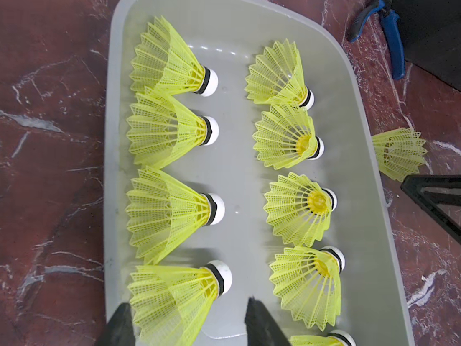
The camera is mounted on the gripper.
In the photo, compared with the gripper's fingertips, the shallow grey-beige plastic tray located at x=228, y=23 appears higher.
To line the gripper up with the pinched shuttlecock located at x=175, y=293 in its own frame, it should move 0.4 in left and 2.6 in down.
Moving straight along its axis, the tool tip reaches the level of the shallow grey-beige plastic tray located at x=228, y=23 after 9.4 in.
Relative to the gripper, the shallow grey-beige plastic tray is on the right.
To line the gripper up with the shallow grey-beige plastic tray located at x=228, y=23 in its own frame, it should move 1.5 in right and 2.8 in up.
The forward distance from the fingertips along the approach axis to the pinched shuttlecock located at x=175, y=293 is 2.3 in.
